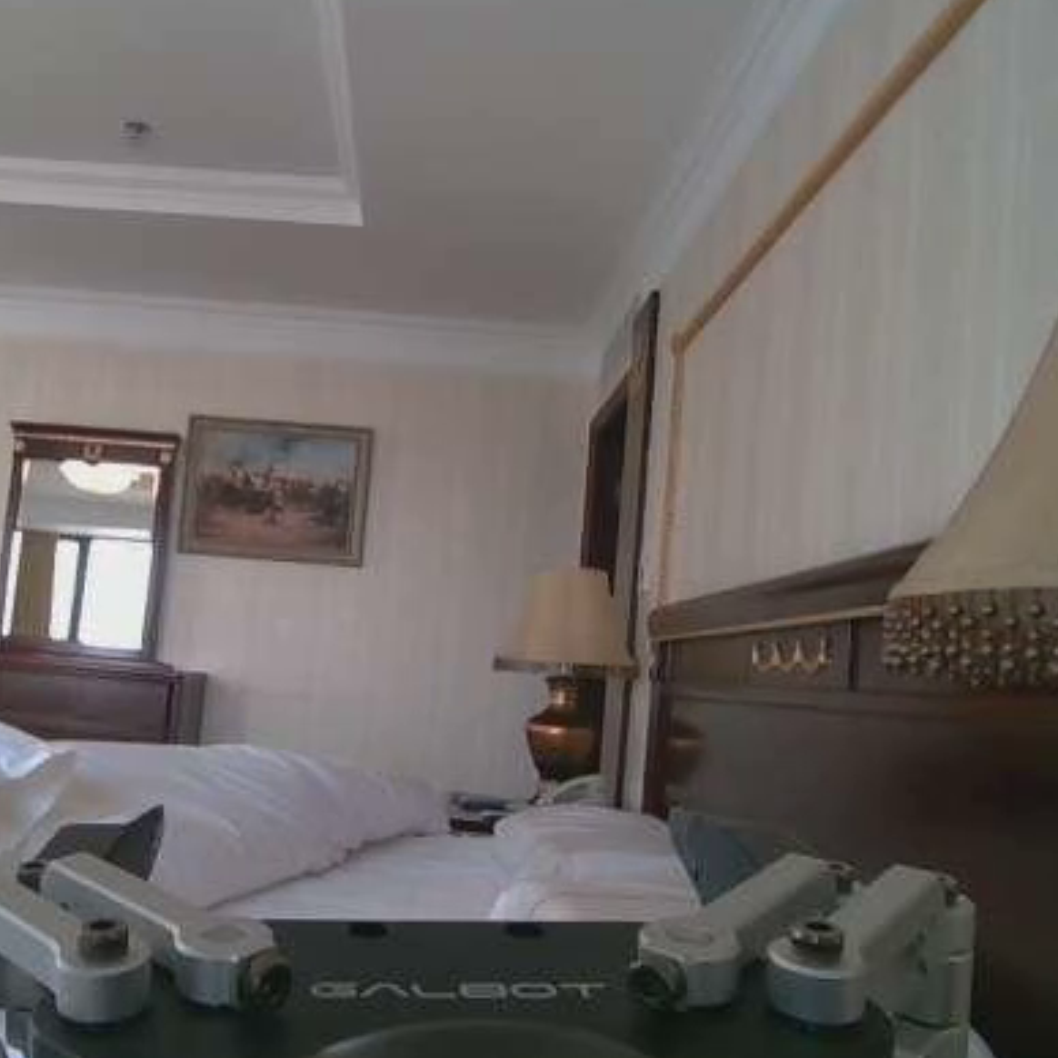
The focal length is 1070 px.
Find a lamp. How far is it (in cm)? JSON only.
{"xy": [573, 628], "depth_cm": 310.6}
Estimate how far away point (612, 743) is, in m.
3.385
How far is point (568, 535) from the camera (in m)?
4.512
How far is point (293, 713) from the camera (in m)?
4.485
